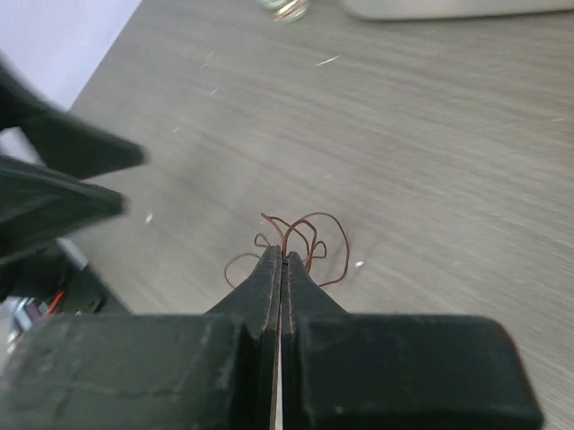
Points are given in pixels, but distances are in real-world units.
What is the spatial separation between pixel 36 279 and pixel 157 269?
157 mm

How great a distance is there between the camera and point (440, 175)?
31.1cm

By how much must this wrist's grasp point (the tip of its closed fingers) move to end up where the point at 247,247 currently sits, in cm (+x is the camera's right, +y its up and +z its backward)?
(-4.1, -1.7, -22.2)

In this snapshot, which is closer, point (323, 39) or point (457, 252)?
point (457, 252)

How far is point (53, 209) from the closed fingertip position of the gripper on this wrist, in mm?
138

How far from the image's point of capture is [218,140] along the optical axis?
0.434m

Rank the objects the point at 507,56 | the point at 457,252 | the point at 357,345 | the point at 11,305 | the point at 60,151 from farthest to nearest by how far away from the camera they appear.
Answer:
1. the point at 11,305
2. the point at 507,56
3. the point at 457,252
4. the point at 60,151
5. the point at 357,345

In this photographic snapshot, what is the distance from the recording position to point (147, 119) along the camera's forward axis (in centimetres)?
50.3

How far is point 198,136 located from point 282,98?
0.393ft

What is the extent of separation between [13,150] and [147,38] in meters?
0.301

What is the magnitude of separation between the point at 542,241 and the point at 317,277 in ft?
0.597

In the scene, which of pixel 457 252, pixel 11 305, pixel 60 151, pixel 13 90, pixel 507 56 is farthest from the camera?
pixel 11 305

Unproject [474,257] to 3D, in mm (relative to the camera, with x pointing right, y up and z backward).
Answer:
(150, -35, -281)

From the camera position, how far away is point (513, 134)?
0.296 meters

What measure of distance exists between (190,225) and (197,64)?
23.8cm

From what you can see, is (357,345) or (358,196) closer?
(357,345)

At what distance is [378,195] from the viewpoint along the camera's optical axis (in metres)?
0.329

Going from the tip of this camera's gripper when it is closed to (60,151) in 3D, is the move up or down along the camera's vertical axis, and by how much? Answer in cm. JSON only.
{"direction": "up", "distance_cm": 6.5}

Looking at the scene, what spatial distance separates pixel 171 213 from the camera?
0.430 meters

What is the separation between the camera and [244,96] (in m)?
0.438

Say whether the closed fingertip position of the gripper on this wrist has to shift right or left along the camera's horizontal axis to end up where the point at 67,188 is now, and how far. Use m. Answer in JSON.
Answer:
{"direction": "left", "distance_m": 0.118}

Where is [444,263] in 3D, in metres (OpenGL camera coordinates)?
(0.129, -0.041, -0.289)

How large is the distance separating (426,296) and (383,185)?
0.107 metres

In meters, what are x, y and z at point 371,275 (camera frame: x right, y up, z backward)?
(0.074, -0.054, -0.310)

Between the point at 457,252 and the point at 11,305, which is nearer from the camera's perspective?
the point at 457,252

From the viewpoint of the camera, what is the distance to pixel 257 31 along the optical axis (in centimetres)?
46.2

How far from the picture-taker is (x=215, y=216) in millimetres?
401
